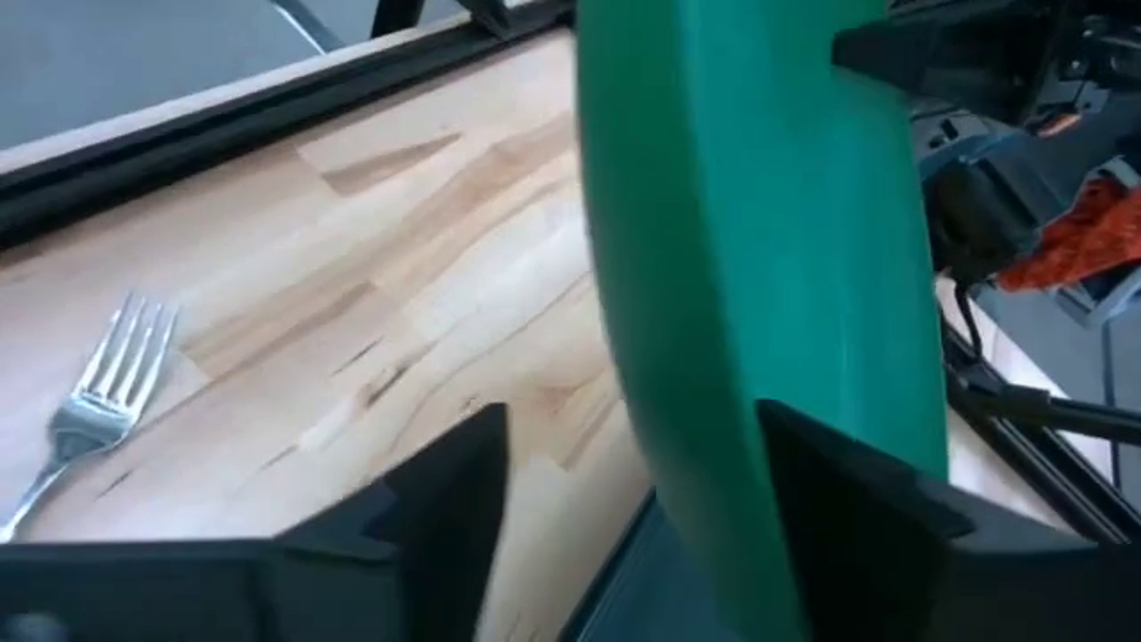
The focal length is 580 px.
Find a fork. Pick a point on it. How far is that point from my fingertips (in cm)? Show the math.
Where the fingertips would meet: pixel (629, 428), depth ≈ 11.0 cm
Fork: pixel (107, 402), depth ≈ 23.1 cm
Ahead = object depth − fingertip depth = 23.1 − 11.0 = 12.1 cm
Right of the fingertips ≈ -19.9 cm
Down from the fingertips ≈ 1.1 cm
Total distance = √(ahead² + right² + down²) = √(12.1² + (-19.9)² + 1.1²) = 23.3 cm
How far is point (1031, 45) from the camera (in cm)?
21.9
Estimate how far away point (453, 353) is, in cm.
31.6
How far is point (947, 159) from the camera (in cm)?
43.2
